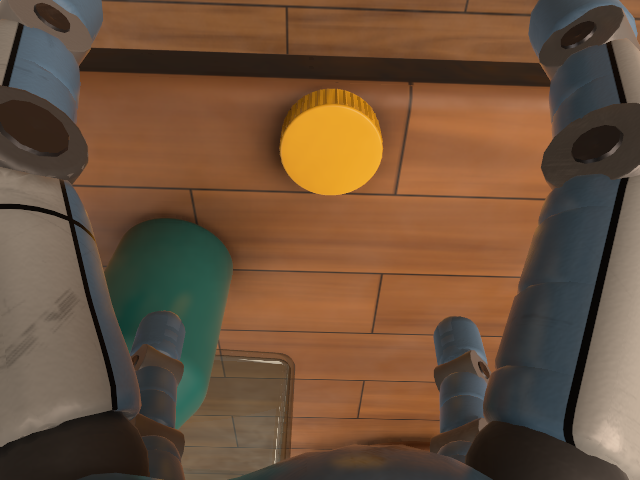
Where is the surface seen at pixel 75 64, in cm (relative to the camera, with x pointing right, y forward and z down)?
(-4.0, 7.5, -2.9)

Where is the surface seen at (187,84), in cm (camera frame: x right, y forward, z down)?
(-6.2, 21.2, -7.3)

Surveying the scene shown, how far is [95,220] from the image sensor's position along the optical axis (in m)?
0.259

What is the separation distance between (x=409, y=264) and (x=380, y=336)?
0.237 ft

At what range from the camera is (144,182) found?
242mm

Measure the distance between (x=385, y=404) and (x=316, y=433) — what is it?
78mm

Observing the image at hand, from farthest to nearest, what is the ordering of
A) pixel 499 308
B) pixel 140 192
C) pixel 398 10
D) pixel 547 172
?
1. pixel 398 10
2. pixel 499 308
3. pixel 140 192
4. pixel 547 172

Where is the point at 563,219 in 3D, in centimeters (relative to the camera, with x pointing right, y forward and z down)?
(3.0, 5.6, -0.3)

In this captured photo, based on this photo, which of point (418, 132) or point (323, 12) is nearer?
point (418, 132)

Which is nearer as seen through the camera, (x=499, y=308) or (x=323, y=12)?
(x=499, y=308)

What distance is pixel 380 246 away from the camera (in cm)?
27.1

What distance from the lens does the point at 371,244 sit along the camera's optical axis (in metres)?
0.270

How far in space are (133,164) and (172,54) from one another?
60mm

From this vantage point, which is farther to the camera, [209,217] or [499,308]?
[499,308]

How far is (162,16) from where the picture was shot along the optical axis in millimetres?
949

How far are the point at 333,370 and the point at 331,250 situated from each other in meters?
0.126

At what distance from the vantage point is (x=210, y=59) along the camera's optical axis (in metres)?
0.227

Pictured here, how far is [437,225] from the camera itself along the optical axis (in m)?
0.260

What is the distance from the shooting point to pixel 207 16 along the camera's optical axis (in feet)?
3.111

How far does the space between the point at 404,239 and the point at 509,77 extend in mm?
101

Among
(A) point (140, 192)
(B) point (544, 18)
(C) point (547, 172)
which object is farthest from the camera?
(A) point (140, 192)

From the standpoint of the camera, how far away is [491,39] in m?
0.975

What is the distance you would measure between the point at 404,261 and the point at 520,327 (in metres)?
0.229
